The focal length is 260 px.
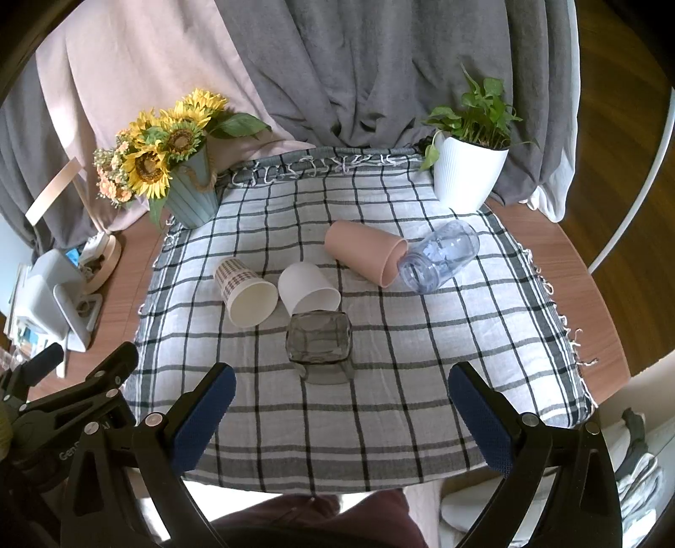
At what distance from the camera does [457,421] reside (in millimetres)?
258

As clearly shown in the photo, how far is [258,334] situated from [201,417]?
0.28 m

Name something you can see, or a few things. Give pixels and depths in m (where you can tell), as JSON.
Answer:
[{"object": "checked cloth", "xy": [379, 400], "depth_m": 0.285}, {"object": "white cup", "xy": [307, 287], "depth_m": 0.304}, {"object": "smoky glass cup", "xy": [319, 337]}]

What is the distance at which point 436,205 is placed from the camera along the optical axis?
475 millimetres

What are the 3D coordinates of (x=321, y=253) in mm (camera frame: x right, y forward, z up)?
(-28, 420, 57)

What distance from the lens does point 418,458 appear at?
0.786 feet

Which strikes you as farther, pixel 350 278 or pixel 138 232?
pixel 138 232

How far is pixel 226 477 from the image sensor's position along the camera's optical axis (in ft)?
0.77

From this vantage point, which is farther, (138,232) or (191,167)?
(138,232)

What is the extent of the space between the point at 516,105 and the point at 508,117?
0.245 feet

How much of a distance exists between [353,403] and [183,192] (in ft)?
1.50

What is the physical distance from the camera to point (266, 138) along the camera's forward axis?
523 millimetres

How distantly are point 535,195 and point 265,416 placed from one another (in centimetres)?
67.6

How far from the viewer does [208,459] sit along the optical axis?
24.6cm

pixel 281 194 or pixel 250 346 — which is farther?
pixel 281 194

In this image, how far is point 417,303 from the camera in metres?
0.35

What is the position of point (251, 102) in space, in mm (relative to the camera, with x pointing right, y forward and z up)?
(-191, 439, 406)

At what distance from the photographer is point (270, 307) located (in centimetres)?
35.5
